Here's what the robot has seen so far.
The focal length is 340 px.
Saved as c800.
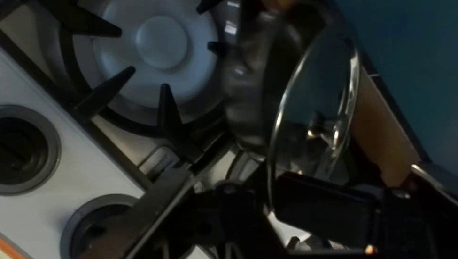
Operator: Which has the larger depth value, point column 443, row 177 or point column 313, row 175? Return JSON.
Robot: {"result": "point column 313, row 175"}
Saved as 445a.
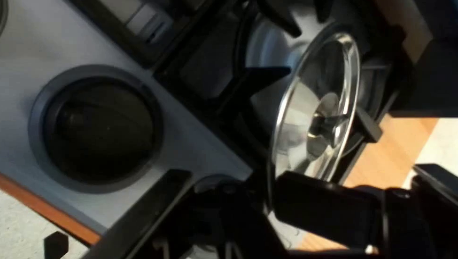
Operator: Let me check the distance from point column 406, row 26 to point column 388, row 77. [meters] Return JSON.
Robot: {"result_m": 0.053}
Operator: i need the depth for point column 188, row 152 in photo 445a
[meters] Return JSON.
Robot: {"result_m": 0.183}
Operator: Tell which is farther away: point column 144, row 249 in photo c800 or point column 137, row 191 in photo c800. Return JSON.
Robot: {"result": "point column 137, row 191 in photo c800"}
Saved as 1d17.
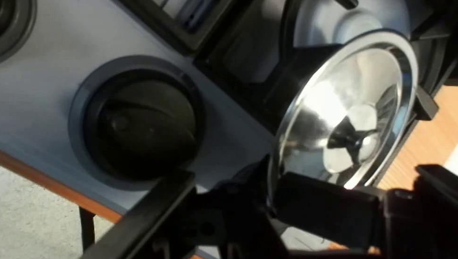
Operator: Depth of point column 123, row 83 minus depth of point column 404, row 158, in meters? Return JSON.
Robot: {"result_m": -0.108}
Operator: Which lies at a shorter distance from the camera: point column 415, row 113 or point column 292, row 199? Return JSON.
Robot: {"result": "point column 292, row 199"}
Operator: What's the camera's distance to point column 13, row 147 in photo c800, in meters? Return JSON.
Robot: {"result_m": 0.180}
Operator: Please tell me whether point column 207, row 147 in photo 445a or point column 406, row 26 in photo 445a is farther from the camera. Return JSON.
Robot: {"result": "point column 406, row 26 in photo 445a"}
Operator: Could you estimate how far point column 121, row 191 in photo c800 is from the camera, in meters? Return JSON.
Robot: {"result_m": 0.210}
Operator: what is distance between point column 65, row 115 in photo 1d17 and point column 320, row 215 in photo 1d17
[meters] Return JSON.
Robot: {"result_m": 0.109}
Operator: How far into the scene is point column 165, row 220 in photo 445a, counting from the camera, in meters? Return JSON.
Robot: {"result_m": 0.101}
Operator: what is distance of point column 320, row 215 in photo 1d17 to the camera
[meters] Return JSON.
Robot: {"result_m": 0.133}
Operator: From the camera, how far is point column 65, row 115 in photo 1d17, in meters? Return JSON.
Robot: {"result_m": 0.137}
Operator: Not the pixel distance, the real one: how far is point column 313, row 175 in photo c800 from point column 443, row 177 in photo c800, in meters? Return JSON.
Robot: {"result_m": 0.061}
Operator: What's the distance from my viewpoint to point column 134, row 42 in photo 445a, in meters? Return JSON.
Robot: {"result_m": 0.151}
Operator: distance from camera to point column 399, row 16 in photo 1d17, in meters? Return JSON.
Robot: {"result_m": 0.199}
